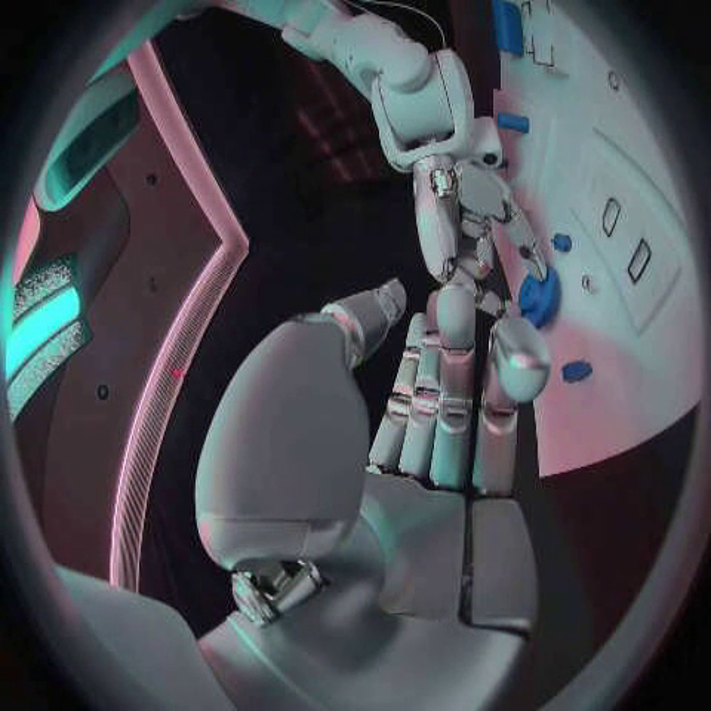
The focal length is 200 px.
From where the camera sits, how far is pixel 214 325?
1.182m

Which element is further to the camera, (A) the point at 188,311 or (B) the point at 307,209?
(B) the point at 307,209

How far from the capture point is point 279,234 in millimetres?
1383

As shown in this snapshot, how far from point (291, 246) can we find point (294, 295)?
412 mm

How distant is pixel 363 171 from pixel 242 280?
1048 mm

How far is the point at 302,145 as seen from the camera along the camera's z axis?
1.034 metres

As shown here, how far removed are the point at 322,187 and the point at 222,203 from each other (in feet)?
2.436

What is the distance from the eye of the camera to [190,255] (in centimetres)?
100.7

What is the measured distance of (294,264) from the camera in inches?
45.79

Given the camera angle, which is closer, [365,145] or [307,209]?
[365,145]

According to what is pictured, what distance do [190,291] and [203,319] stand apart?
7.57 inches

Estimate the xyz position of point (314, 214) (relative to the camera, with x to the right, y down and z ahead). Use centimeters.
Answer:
(-33.0, -85.4, 133.9)

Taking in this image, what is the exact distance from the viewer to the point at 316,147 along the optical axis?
1032mm

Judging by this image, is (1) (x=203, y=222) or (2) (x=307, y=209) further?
(2) (x=307, y=209)

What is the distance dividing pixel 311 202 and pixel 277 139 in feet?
1.506

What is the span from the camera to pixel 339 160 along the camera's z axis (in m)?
1.081

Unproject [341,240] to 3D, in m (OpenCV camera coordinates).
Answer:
(-0.104, -0.551, 1.116)

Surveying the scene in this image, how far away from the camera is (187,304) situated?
101.2 cm

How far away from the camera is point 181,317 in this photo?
3.194ft

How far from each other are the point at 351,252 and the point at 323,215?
1.560 feet

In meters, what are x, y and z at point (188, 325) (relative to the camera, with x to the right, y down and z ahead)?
(-1.100, -0.163, 1.019)
